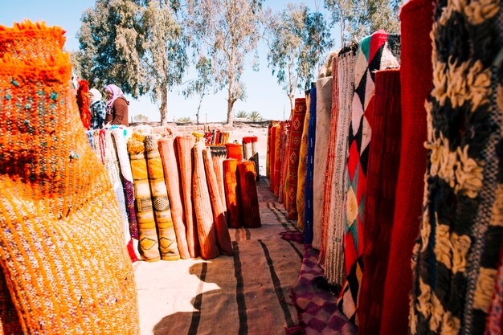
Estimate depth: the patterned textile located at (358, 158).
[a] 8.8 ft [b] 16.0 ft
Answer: a
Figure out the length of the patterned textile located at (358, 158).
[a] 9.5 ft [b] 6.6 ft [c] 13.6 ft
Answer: b
